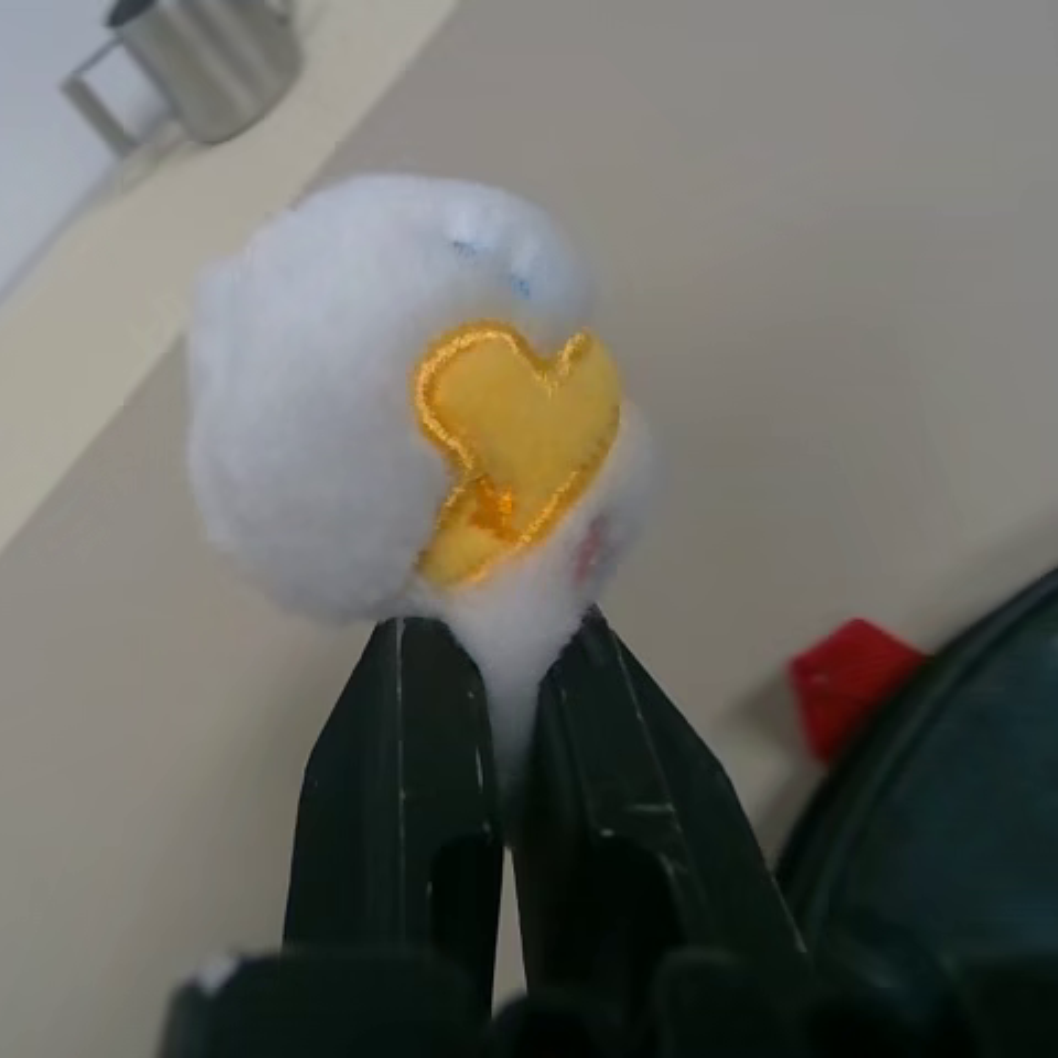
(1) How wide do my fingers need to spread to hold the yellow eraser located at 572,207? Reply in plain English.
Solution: I can't answer that: there isn't a yellow eraser in the photo.
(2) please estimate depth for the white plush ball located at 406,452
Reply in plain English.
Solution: Measured from the camera, the white plush ball located at 406,452 is 3.0 inches away.
